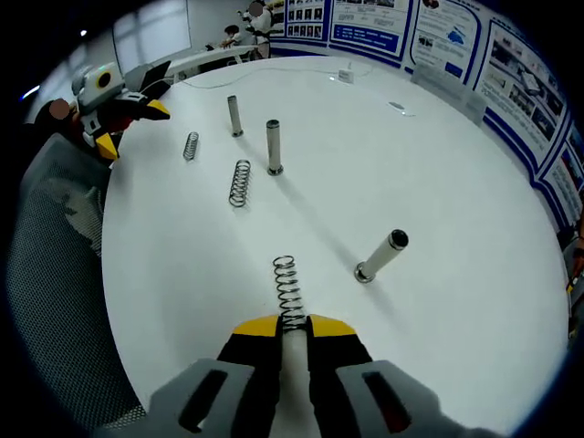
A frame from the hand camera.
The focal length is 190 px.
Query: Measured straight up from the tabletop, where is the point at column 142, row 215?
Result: 0.0 inches
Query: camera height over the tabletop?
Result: 5.3 inches
